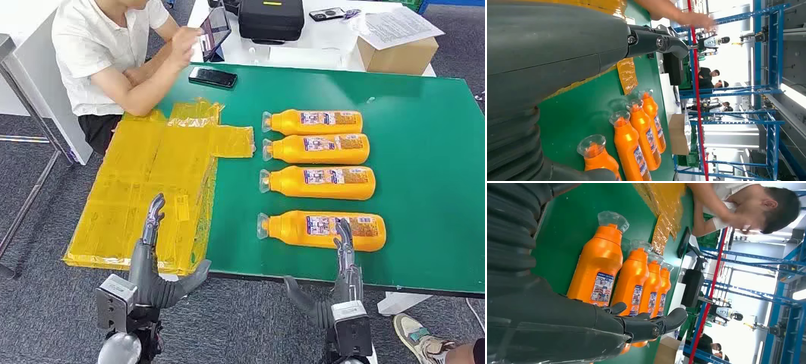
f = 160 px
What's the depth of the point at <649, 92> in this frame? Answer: about 642 mm
